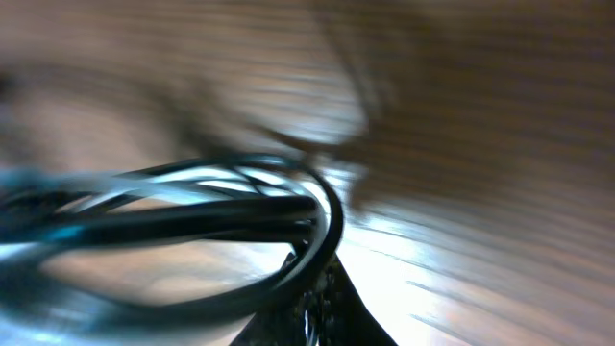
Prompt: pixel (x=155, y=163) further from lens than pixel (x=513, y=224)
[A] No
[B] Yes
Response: [B] Yes

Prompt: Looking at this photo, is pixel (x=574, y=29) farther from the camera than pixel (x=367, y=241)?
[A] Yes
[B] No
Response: [B] No

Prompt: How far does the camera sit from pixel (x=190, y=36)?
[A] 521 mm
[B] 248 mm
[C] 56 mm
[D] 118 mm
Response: [D] 118 mm

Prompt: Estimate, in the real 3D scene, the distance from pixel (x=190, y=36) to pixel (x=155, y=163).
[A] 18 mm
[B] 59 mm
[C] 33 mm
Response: [B] 59 mm

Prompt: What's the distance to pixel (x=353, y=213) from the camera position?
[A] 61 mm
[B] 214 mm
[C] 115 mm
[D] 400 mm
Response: [C] 115 mm

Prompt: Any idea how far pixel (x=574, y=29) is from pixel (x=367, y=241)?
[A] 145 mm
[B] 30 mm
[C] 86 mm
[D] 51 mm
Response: [C] 86 mm

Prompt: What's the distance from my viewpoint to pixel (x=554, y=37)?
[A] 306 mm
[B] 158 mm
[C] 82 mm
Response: [C] 82 mm

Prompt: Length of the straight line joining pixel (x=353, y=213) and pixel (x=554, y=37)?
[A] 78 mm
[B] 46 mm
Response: [A] 78 mm

